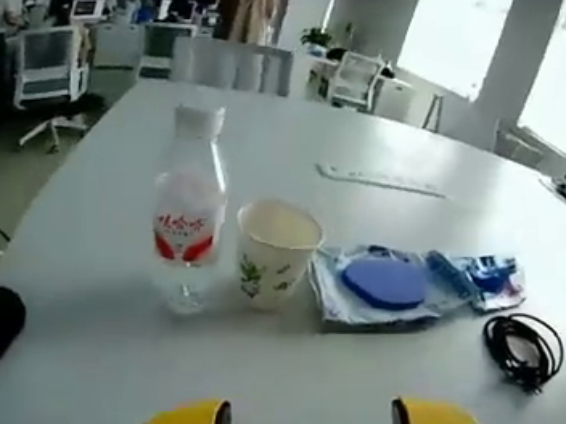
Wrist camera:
Suppose the photo is turned upside down. Does the thin flat strip end up nearer the top than the blue disc?
A: yes
B: no
Answer: B
Does the thin flat strip appear somewhere other than left of the photo's centre?
A: no
B: yes
Answer: B
If the blue disc is ranked as less distant from the camera than the thin flat strip, is that ranking wrong or correct?
A: correct
B: wrong
Answer: A
If the robot pushed the cup sideways toward the blue packet @ (483, 278), would it push to the left or right, as seen by the camera?
A: right
B: left
Answer: A
If something struck the blue disc on its left as seen in the photo, would the blue disc move toward the edge or the middle of the frame?
A: the edge
B: the middle
Answer: A
If this photo were printed as a transparency, would the blue packet @ (483, 278) appear on the left or right when viewed face-down?
A: left
B: right
Answer: A
